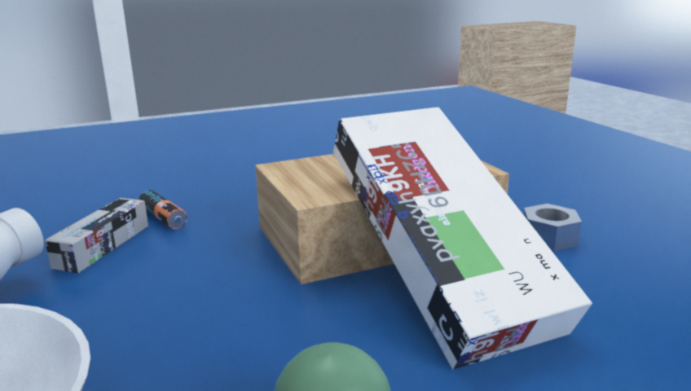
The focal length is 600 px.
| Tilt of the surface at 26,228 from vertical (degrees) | 32° |
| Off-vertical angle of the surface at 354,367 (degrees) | 66° |
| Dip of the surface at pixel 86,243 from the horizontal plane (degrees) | 90° |
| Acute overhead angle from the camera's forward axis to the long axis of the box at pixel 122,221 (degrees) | 18° |
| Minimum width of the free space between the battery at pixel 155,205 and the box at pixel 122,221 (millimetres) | 7 millimetres |
